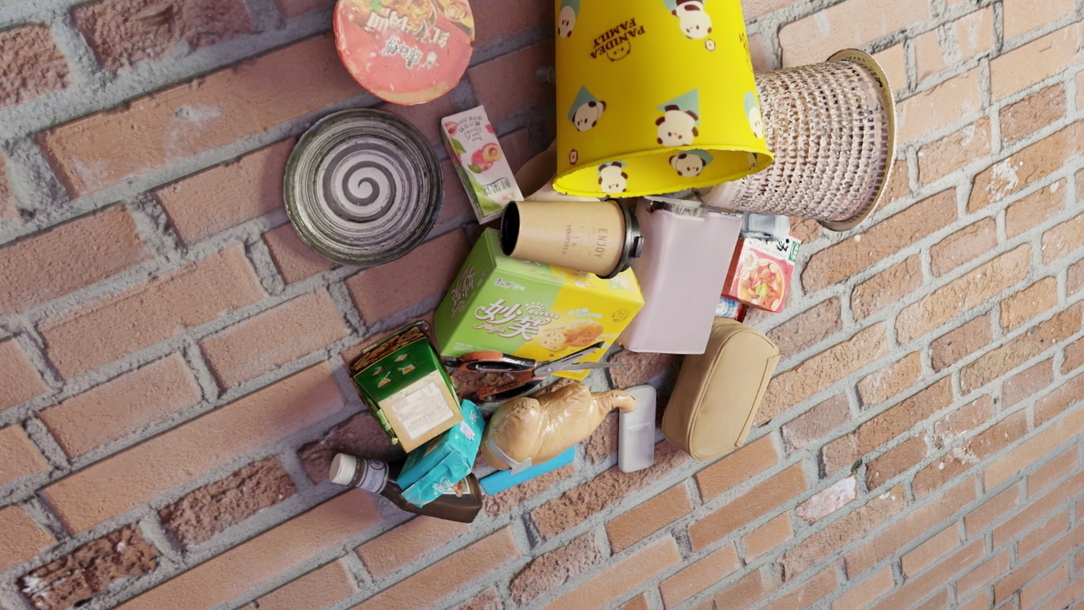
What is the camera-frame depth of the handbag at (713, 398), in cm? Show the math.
Edge pixels: (745, 324), (691, 457)
True size across the view ≈ 20.8 cm
Size in the image = √((745 - 691)² + (457 - 324)²) = 144 px
Focal length ≈ 780 px
Distance from the camera = focal length · true size / size in the image = 780 · 20.8 / 144 = 112.7 cm
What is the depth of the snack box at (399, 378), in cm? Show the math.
Edge pixels: (381, 340), (434, 438)
True size across the view ≈ 13.3 cm
Size in the image = √((434 - 381)² + (438 - 340)²) = 111 px
Distance from the camera = focal length · true size / size in the image = 780 · 13.3 / 111 = 93.5 cm
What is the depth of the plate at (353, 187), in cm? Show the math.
Edge pixels: (282, 187), (443, 187)
True size across the view ≈ 18.0 cm
Size in the image = 443 - 282 = 161 px
Distance from the camera = focal length · true size / size in the image = 780 · 18.0 / 161 = 87.2 cm
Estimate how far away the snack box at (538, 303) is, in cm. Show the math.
Edge pixels: (437, 306), (642, 305)
True size across the view ≈ 25.0 cm
Size in the image = √((642 - 437)² + (306 - 305)²) = 205 px
Distance from the camera = focal length · true size / size in the image = 780 · 25.0 / 205 = 95.1 cm
